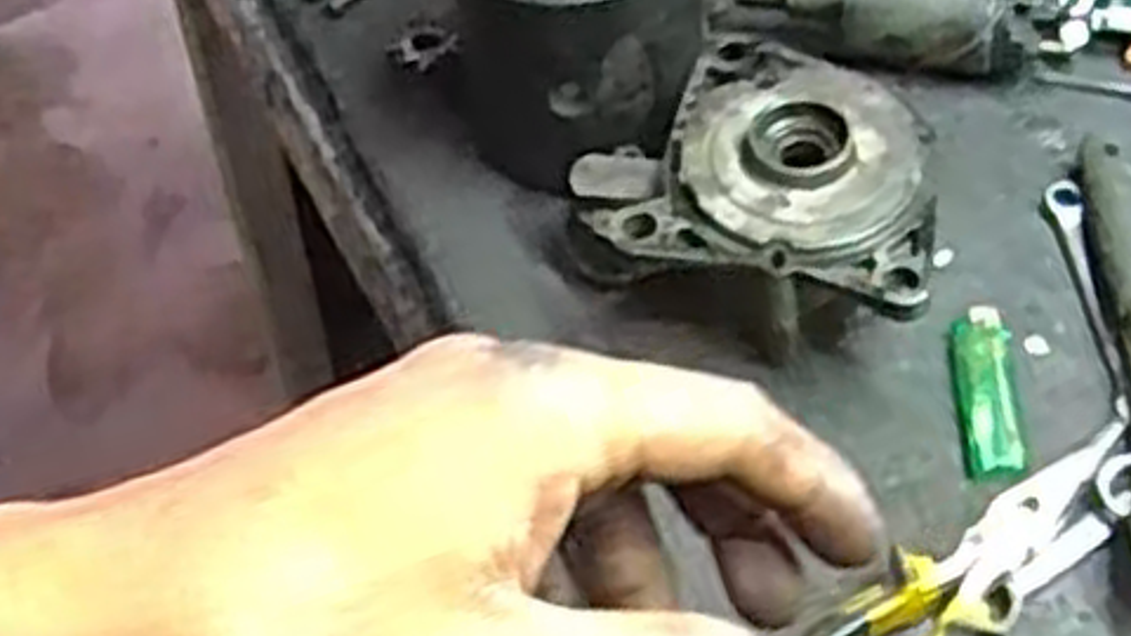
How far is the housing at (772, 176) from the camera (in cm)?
65.1
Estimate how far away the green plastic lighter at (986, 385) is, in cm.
63.4
